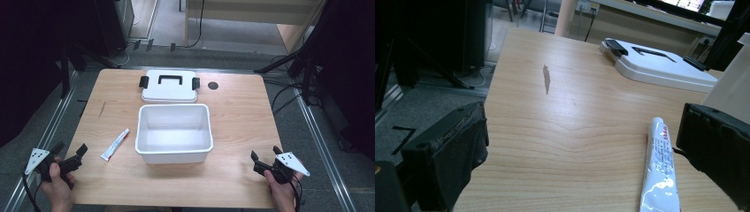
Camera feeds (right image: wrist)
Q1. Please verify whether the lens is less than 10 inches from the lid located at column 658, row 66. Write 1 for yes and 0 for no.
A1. 0

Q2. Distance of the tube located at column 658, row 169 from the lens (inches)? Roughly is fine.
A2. around 7 inches

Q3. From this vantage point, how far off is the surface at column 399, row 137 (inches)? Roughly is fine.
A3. around 32 inches

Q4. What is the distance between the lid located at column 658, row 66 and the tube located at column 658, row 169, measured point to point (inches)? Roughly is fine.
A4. around 11 inches

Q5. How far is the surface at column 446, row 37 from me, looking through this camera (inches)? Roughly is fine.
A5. around 42 inches

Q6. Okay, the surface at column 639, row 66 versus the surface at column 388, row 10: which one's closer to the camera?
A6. the surface at column 639, row 66

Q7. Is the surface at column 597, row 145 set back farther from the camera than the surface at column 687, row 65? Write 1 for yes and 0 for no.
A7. 0

